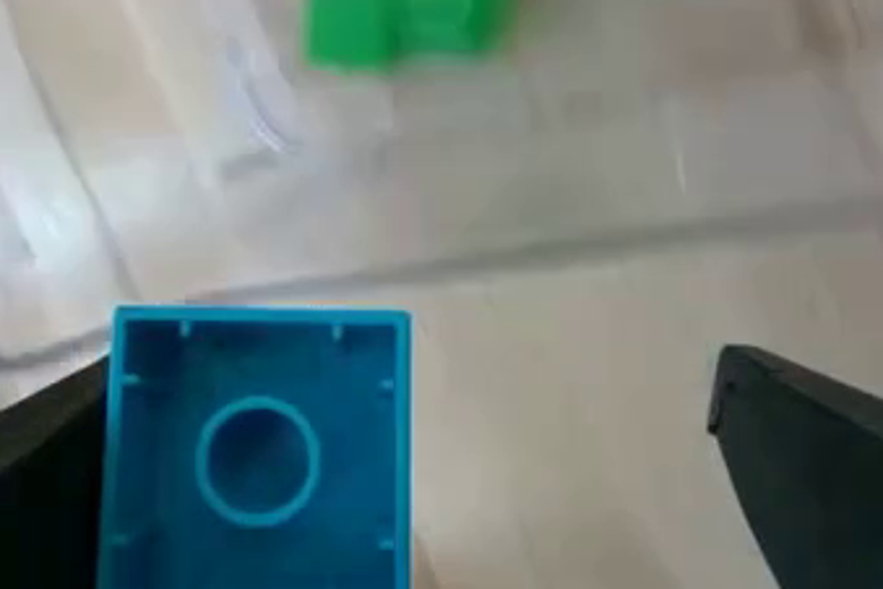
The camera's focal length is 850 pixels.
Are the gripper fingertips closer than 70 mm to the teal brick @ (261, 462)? yes
